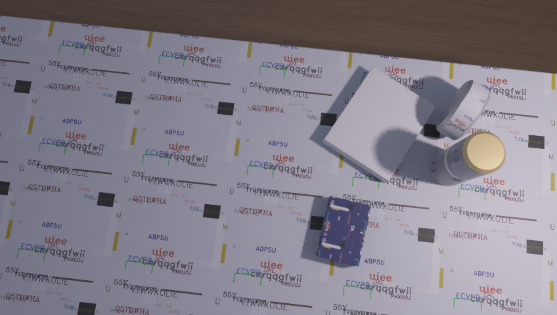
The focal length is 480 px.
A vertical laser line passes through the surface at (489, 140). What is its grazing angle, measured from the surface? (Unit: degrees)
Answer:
90
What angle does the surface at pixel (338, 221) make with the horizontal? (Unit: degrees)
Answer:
0
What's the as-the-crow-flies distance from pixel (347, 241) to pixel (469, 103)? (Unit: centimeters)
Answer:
25.1
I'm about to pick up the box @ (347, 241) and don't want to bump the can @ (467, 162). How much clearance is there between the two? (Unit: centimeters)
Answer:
10.6
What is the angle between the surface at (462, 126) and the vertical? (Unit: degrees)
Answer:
39
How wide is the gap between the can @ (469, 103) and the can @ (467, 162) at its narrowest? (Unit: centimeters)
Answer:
0.9
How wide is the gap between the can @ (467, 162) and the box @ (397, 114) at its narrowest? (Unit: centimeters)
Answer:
3.9
